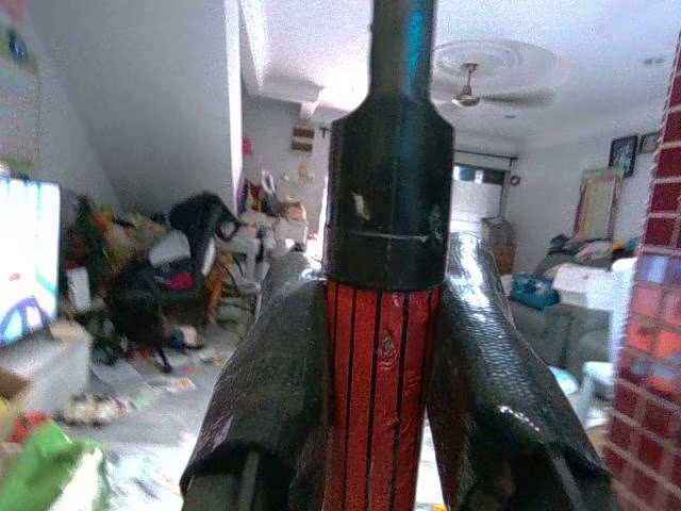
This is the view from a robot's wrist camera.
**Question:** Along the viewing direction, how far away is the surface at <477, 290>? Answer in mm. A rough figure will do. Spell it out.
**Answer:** seventy-three millimetres

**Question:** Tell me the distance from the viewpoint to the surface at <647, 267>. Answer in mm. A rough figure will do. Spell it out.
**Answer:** five hundred sixty-seven millimetres

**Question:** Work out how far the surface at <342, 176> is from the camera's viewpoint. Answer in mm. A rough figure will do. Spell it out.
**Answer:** seventy millimetres

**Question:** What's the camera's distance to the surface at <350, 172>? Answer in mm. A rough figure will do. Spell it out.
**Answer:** sixty-nine millimetres

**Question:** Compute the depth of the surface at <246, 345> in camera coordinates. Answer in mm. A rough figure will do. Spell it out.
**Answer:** seventy-one millimetres

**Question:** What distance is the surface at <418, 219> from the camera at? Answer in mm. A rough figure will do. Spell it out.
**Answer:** sixty-nine millimetres

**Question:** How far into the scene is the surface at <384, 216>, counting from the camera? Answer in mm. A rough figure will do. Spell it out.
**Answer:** sixty-eight millimetres

